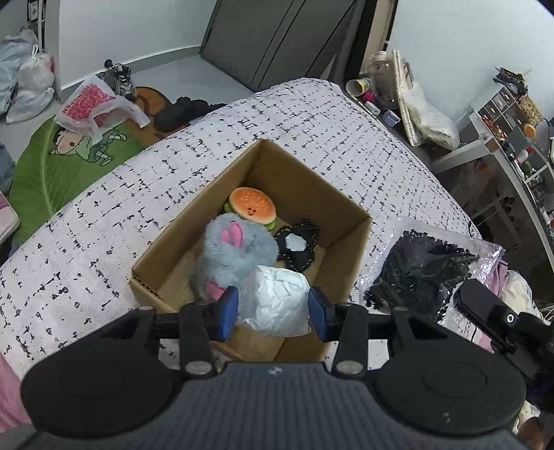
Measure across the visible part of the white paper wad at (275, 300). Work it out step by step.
True span ≈ 3.9 cm
Endpoints: (272, 336), (279, 267)
Span in pixels = √((279 - 272)² + (336 - 267)²) = 69 px
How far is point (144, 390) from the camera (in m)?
0.05
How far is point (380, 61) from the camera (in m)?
0.70
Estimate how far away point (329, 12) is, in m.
0.82
